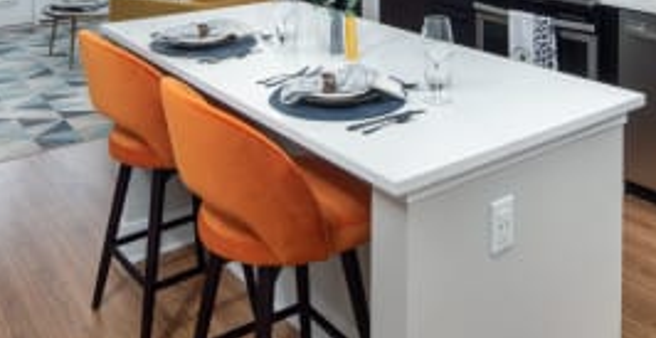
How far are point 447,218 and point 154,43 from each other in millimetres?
1474

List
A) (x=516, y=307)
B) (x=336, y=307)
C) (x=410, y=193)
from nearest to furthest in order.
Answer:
(x=410, y=193), (x=516, y=307), (x=336, y=307)

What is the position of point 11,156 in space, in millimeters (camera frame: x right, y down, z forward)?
(-1679, -73, 4812)

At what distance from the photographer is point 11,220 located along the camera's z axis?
3.95 m

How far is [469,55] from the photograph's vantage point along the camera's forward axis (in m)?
2.76

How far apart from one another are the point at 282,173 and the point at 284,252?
0.65 feet

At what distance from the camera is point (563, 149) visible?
212 cm

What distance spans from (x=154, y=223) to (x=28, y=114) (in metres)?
3.13

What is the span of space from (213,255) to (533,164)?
82 centimetres

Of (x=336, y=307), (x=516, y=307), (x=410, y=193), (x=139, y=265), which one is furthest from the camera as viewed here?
(x=139, y=265)

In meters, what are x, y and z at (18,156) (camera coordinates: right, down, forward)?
(-1.64, -0.07, 4.81)

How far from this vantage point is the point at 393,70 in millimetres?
2618

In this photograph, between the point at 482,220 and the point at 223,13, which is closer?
the point at 482,220

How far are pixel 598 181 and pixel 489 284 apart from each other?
45 cm

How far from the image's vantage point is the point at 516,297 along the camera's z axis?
210 cm

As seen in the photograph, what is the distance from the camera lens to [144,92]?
102 inches

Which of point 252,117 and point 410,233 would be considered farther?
point 252,117

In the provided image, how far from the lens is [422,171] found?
70.3 inches

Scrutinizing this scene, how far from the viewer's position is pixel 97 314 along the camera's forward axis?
3107 millimetres

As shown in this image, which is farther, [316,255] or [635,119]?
[635,119]

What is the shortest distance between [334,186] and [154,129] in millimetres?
682

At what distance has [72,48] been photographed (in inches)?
290

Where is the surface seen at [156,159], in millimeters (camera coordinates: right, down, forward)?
(-513, -33, 2703)
